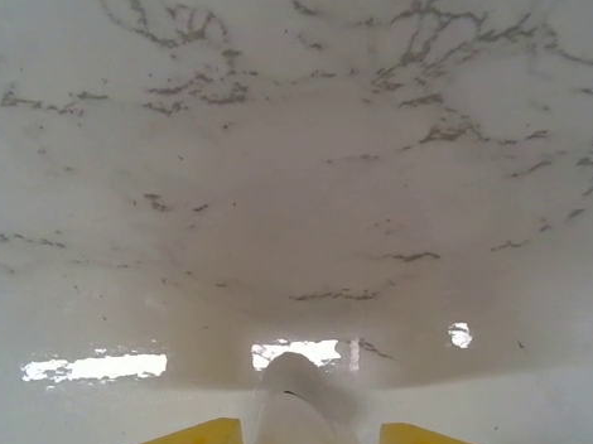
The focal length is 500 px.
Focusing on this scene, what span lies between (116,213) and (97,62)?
0.084 feet

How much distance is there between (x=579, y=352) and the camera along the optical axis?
0.101 metres

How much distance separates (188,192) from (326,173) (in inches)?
0.97

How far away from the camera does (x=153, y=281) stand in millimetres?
95

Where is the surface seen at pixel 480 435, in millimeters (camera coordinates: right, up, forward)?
(41, -48, 106)

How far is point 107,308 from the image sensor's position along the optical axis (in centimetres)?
9.7

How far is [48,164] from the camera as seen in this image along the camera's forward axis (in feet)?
0.290

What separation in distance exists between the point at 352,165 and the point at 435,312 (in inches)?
1.34

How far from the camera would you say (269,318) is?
0.098 m

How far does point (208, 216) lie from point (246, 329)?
24mm

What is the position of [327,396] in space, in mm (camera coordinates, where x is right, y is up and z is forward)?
(7, -37, 103)

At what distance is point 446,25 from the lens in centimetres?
8.2

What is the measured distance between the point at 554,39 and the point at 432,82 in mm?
21

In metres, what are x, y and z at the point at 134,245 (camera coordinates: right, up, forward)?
(-0.030, -0.004, 0.093)

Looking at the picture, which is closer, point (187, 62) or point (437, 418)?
point (187, 62)

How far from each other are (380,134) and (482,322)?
1.72 inches

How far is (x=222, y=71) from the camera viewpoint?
8.4 centimetres

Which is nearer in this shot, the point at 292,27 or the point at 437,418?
the point at 292,27

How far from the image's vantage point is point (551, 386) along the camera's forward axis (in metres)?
0.103

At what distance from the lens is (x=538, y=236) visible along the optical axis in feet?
0.305
